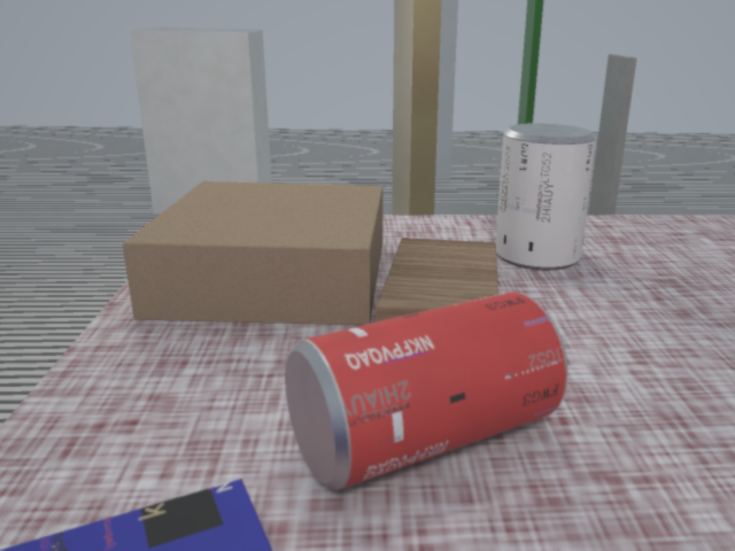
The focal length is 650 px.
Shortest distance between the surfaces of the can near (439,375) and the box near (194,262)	9.3 cm
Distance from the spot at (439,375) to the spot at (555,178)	27.8 cm
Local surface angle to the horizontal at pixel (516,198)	90 degrees
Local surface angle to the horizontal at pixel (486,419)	80 degrees
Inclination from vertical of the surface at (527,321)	61 degrees
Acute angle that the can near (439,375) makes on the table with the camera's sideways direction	26 degrees
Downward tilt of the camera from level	22 degrees
